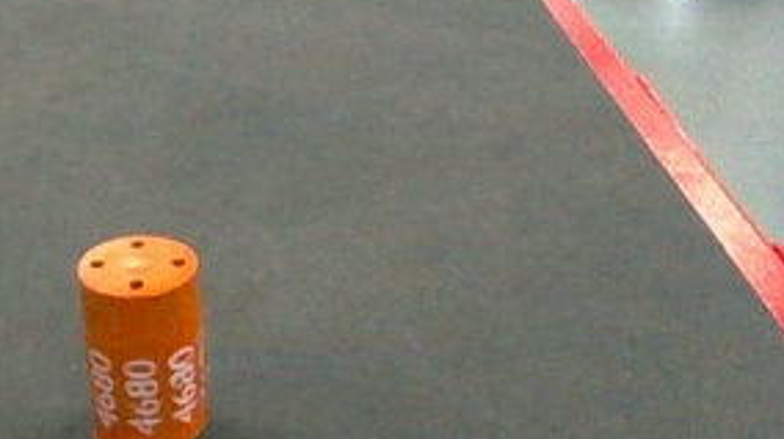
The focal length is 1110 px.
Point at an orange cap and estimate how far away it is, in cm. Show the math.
Location: (142, 346)
Edges: (85, 352), (204, 345)
Apparent size = sqrt((204 - 85)**2 + (352 - 345)**2) = 119 px
True size ~ 4.3 cm
Distance from the camera = focal length * true size / apparent size = 1110 * 4.3 / 119 = 40.1 cm
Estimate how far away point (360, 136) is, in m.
0.725
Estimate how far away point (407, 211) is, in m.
0.628
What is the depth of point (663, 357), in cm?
49.4
